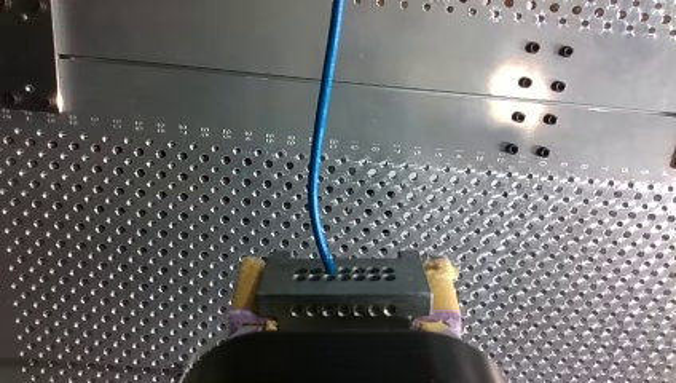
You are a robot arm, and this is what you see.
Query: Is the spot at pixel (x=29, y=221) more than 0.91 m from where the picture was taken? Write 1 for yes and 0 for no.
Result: 0
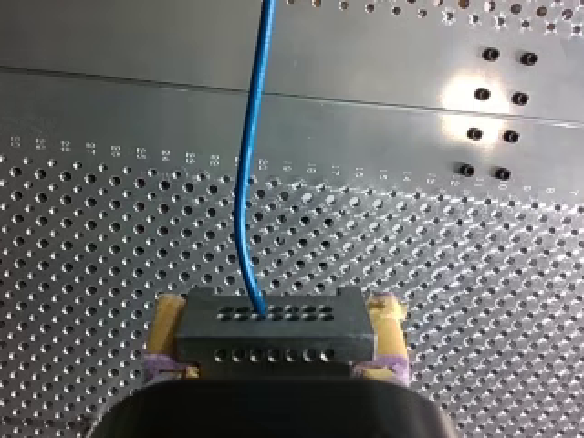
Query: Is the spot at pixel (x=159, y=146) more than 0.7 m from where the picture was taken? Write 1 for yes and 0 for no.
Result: 0
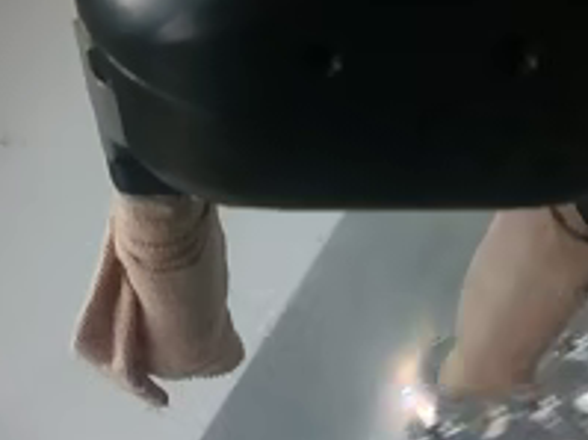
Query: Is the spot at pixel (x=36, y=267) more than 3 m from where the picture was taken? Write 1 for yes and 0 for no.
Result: 0
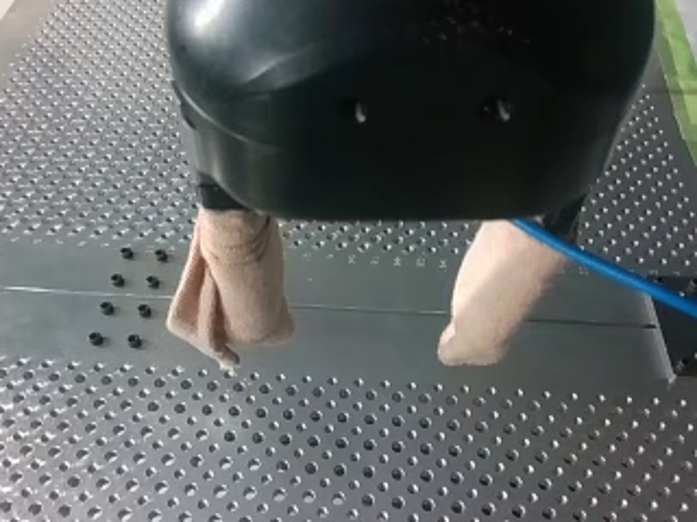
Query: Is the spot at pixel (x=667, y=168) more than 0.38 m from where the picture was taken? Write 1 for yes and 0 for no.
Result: 1
